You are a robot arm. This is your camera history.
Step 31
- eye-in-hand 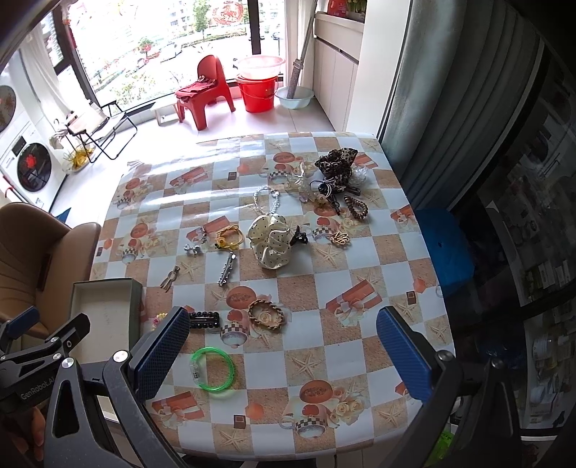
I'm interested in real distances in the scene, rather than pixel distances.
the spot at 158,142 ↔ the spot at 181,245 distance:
161.0 cm
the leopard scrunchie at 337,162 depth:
46.3 cm
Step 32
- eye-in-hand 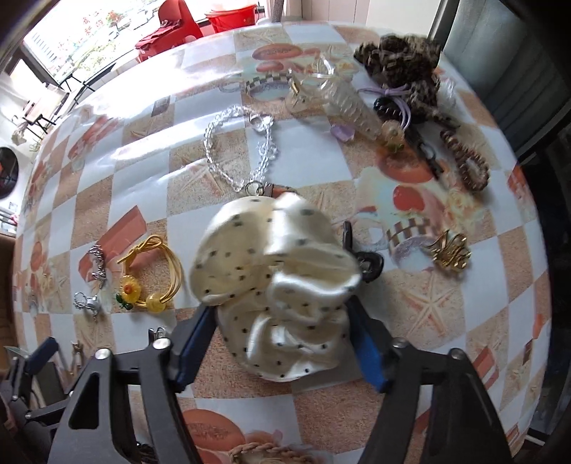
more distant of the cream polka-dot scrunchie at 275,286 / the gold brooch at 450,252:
the gold brooch
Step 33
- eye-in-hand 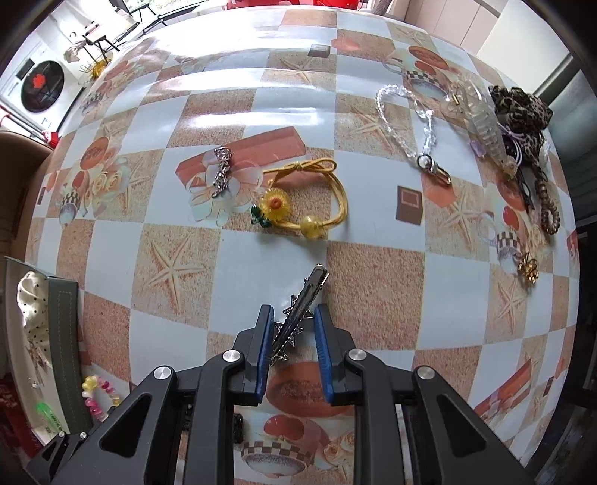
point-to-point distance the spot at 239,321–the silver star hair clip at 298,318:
3.7 cm
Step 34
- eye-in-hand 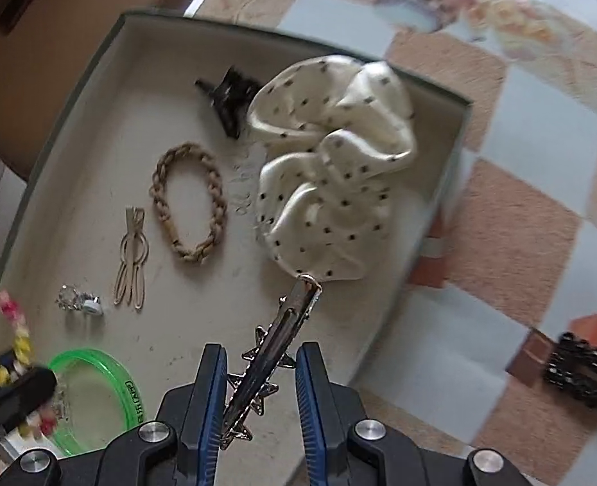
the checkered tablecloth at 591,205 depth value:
16.6 cm
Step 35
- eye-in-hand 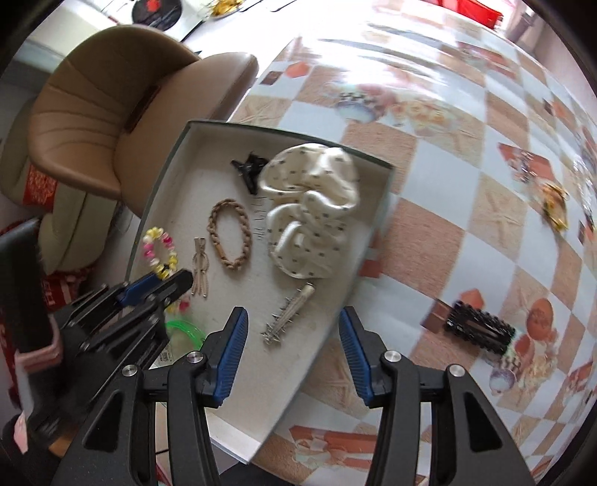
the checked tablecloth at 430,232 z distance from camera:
16.2 cm
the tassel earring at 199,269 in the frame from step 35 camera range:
21.0 cm
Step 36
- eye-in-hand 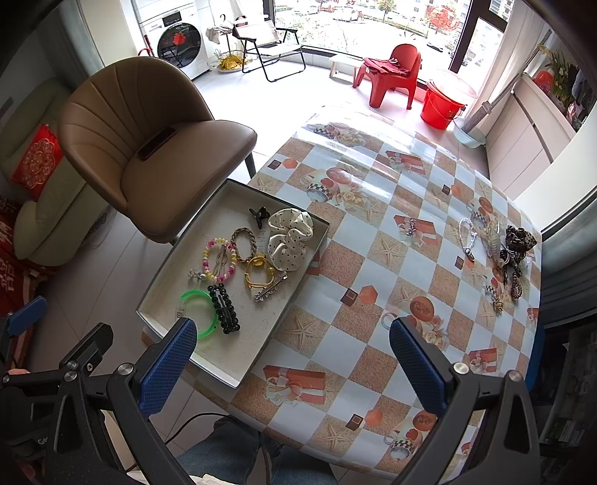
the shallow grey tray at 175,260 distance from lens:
36.5 cm
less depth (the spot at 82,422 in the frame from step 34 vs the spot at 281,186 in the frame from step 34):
the spot at 281,186 in the frame from step 34
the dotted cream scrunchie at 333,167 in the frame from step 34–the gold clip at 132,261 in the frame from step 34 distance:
12.6 cm
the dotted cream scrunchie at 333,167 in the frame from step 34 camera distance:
15.1 cm
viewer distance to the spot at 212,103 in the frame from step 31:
173.7 cm
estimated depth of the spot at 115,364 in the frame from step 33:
12.9 cm
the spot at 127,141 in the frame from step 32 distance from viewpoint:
16.4 cm
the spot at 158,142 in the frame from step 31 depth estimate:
150.3 cm
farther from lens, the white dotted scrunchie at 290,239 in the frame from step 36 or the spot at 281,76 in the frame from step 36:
the spot at 281,76 in the frame from step 36
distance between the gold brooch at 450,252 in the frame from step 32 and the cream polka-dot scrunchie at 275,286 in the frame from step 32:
12.8 cm
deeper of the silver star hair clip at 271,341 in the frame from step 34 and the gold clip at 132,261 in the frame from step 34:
the gold clip
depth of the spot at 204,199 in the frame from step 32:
14.3 cm
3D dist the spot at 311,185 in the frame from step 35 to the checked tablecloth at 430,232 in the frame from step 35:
10.4 cm
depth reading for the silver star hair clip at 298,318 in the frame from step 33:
12.0 cm
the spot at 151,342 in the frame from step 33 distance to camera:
13.1 cm
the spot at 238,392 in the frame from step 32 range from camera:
11.4 cm
